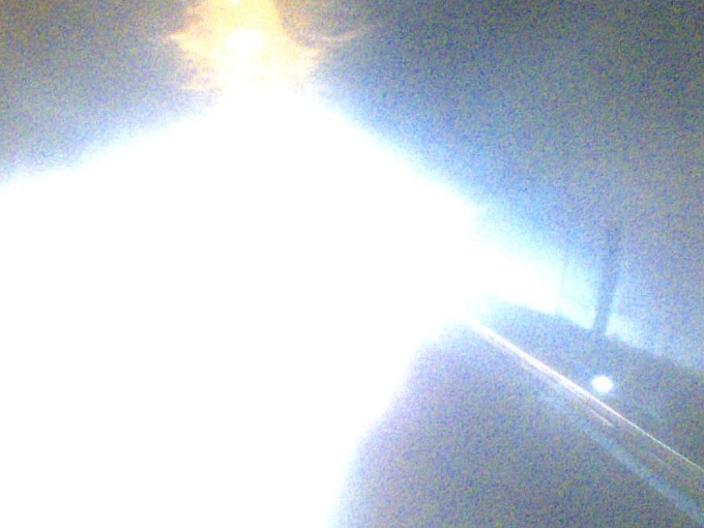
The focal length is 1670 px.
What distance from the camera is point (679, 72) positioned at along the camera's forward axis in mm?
18554

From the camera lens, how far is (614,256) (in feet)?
80.0

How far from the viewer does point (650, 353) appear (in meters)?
19.6

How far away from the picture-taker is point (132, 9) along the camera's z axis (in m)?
27.3

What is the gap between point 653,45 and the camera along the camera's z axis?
20.0m

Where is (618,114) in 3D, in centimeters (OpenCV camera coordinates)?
(367, -197, 2291)

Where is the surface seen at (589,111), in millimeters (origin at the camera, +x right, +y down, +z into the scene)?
(3654, -2241, 25558)

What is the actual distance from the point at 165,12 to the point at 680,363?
12754 mm

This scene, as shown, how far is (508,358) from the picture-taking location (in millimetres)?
21727

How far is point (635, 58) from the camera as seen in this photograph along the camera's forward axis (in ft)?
69.2

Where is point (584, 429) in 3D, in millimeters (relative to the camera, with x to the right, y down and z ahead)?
(1904, 1286, 13641)

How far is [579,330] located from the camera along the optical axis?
81.5ft

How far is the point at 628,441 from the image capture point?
12.9 metres
